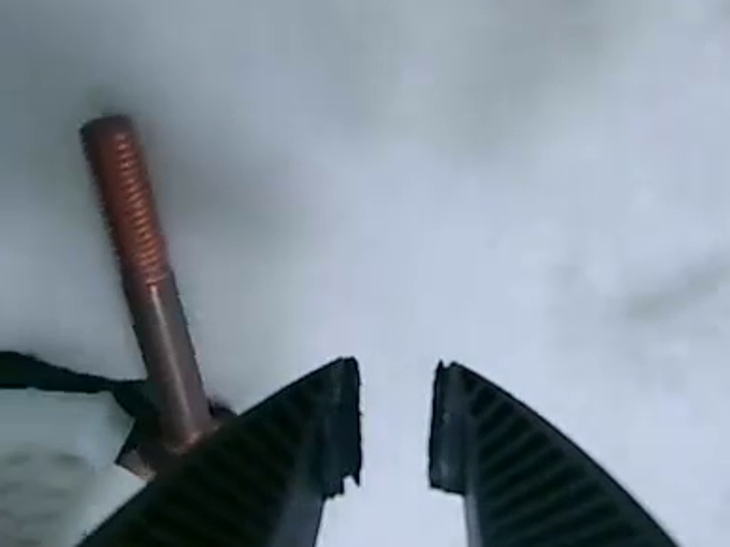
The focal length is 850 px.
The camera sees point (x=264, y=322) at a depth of 17 cm.
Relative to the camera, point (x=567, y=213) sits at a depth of 15 cm.
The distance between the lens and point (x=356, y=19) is 14 cm.
